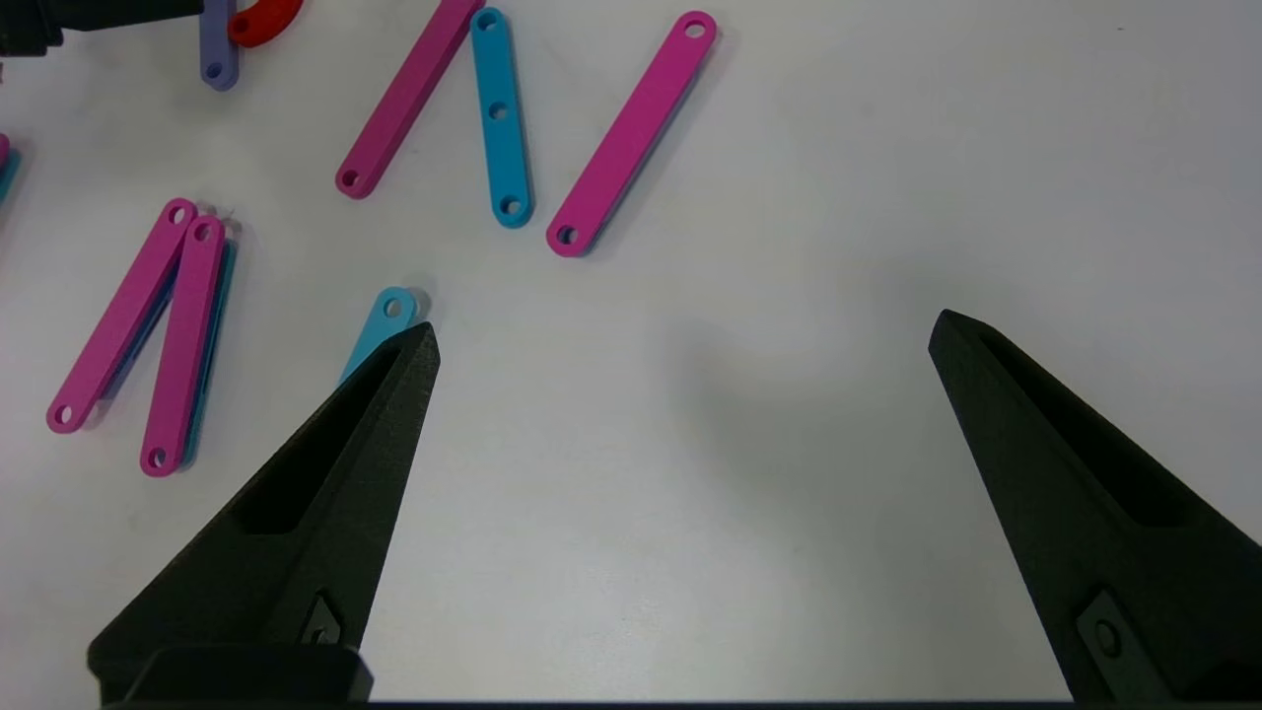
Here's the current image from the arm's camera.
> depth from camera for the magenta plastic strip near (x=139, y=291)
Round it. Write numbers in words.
Thirty-two centimetres
